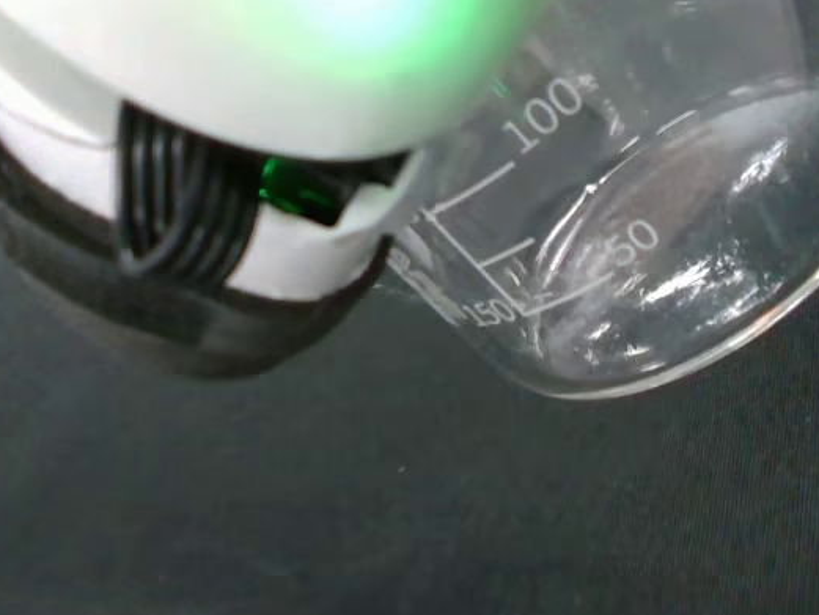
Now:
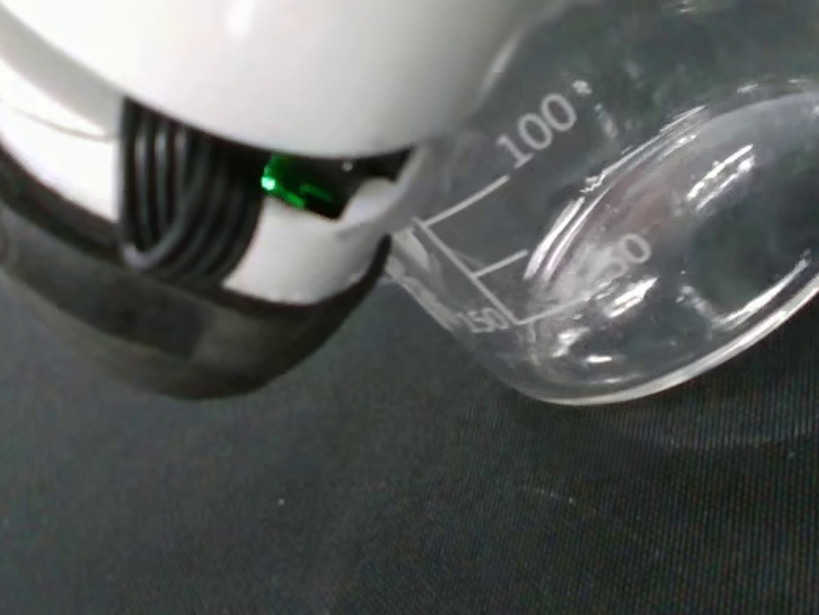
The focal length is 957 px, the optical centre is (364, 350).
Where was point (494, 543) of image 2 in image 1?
[575, 510]
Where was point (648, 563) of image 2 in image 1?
[685, 529]
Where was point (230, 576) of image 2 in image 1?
[364, 521]
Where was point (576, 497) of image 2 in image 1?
[634, 483]
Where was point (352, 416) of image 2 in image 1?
[454, 411]
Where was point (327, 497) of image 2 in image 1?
[440, 470]
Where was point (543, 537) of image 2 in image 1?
[611, 508]
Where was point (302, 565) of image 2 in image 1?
[425, 516]
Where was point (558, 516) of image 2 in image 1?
[621, 495]
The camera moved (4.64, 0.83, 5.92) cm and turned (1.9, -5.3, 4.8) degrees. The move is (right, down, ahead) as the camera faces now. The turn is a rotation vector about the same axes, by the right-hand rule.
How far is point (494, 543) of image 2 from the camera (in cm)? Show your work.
In image 1: (575, 510)
Lens distortion: small
Corrected for the turn = (575, 510) rotated by (-1.9, 5.3, -4.8) degrees = (686, 525)
Disparity in x = 686 − 494 = 192 px
Pixels from centre = 686 − 364 = 322 px
Depth = (focal length × move right − pixels from centre × move ahead) / disparity = (957 × 4.64 − 322 × 5.92) / 192 = (4440.48 − 1906.24) / 192 = 2534.24 / 192 = 13.2 cm
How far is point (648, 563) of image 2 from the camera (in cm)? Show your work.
In image 1: (685, 529)
Lens distortion: small
Corrected for the turn = (685, 529) rotated by (-1.9, 5.3, -4.8) degrees = (805, 537)
Disparity in x = 805 − 648 = 157 px
Pixels from centre = 805 − 364 = 441 px
Depth = (focal length × move right − pixels from centre × move ahead) / disparity = (957 × 4.64 − 441 × 5.92) / 157 = (4440.48 − 2610.72) / 157 = 1829.76 / 157 = 11.7 cm
